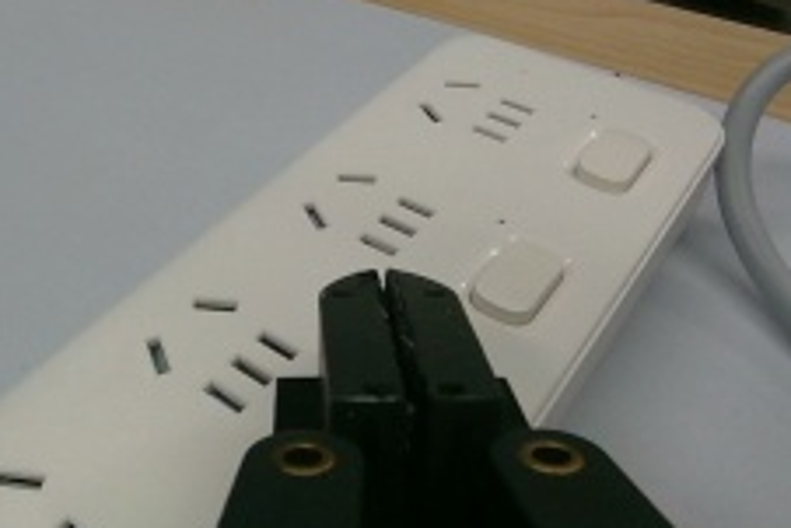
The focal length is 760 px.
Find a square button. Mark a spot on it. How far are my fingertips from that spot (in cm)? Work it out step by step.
Where the fingertips would meet: at (377, 330), depth ≈ 11.2 cm
Square button: at (519, 284), depth ≈ 12.9 cm
Ahead = object depth − fingertip depth = 12.9 − 11.2 = 1.7 cm
Right of the fingertips ≈ 2.5 cm
Down from the fingertips ≈ -0.7 cm
Total distance = √(ahead² + right² + down²) = √(1.7² + 2.5² + (-0.7)²) = 3.1 cm
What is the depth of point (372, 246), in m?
0.14
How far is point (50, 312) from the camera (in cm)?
16.9
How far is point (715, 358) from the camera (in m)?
0.15
